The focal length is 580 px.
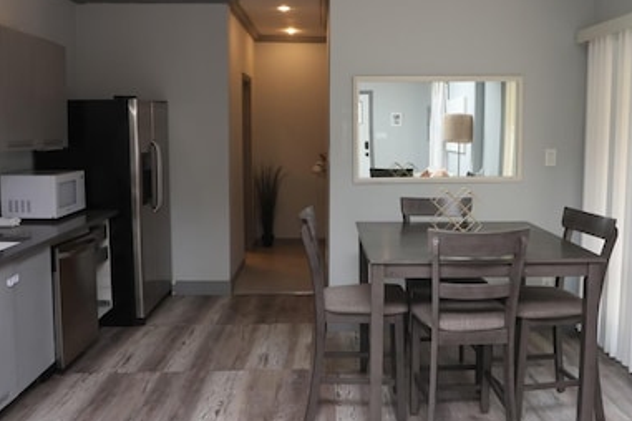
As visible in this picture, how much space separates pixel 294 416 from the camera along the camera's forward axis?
3041mm

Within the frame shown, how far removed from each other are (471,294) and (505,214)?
1.83m

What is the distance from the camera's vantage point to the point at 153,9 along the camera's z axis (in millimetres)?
4930

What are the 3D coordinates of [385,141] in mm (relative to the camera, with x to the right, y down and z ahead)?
(507, -500, 4122)

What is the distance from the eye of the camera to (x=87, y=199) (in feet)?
14.5

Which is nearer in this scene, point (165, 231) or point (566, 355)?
point (566, 355)

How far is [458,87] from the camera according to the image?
405cm

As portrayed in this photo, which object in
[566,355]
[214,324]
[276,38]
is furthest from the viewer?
[276,38]

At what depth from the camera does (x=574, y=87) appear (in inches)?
159

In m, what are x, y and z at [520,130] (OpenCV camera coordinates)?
(1.48, -0.58, 4.07)

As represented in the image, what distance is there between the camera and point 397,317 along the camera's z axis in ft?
9.46

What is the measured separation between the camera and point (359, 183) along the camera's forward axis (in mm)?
4153

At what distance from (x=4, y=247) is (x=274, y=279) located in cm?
311

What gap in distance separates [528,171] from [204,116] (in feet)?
9.00

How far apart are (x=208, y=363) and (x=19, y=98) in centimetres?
199

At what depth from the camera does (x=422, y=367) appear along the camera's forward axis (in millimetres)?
3521

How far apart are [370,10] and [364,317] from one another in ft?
7.37

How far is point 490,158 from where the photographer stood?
4118 millimetres

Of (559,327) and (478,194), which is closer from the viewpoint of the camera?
(559,327)

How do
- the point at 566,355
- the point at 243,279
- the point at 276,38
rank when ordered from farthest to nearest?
the point at 276,38 → the point at 243,279 → the point at 566,355

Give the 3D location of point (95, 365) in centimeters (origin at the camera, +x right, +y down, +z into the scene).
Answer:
(-137, 96, 375)

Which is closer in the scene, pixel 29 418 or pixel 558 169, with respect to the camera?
pixel 29 418

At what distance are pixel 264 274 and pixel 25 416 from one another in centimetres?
311
